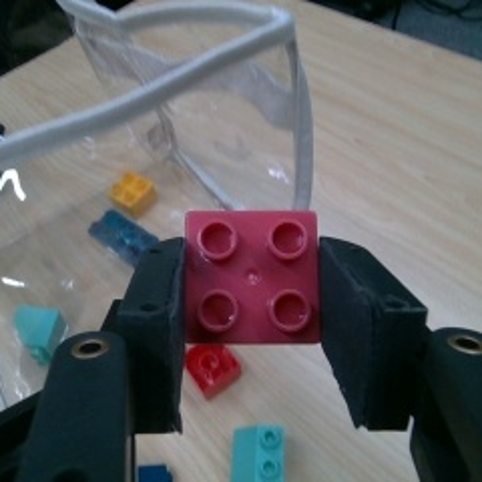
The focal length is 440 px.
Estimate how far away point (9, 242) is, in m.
0.406
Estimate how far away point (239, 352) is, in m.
0.318
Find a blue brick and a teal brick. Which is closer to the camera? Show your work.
Blue brick: pixel (115, 231), depth ≈ 38.2 cm
Teal brick: pixel (39, 322), depth ≈ 31.4 cm
Compare the depths: 31.4 < 38.2
Closer to the camera: teal brick
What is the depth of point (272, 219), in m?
0.114
